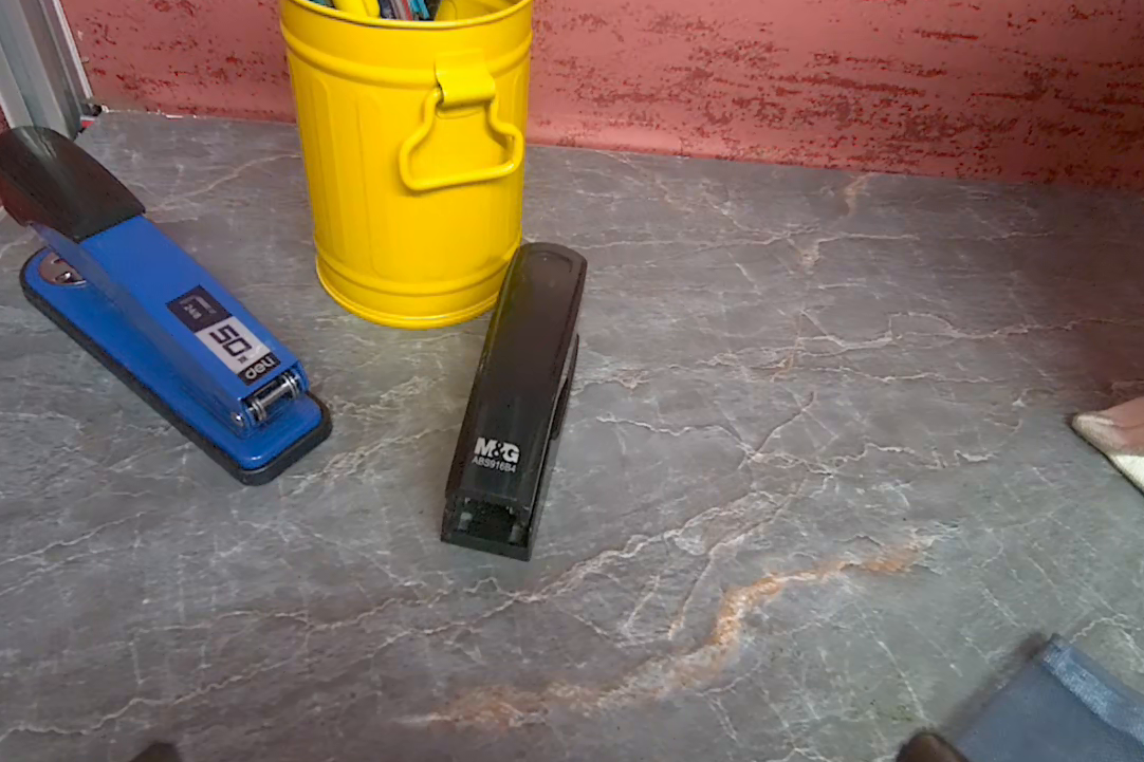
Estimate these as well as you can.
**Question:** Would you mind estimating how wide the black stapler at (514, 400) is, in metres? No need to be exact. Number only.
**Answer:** 0.03

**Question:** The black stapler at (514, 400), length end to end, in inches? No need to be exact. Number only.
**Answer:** 4

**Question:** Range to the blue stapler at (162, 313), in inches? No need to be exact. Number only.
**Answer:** 9

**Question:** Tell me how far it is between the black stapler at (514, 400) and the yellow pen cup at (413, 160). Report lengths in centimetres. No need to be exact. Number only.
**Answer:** 9

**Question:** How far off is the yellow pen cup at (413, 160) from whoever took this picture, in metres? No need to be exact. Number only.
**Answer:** 0.24

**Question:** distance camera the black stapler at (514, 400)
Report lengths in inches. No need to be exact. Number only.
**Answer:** 9

